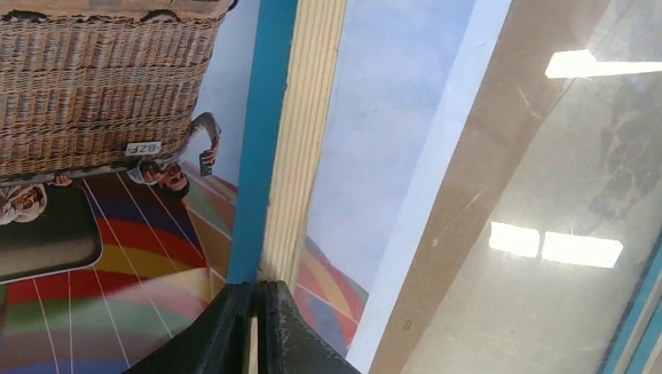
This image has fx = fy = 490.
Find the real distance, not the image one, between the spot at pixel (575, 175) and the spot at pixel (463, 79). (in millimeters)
Around 112 mm
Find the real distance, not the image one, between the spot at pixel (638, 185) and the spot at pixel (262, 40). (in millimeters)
Around 267 mm
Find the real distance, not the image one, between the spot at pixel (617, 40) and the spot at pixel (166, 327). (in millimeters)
Around 235 mm
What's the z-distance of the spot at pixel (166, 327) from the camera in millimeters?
Around 154 mm
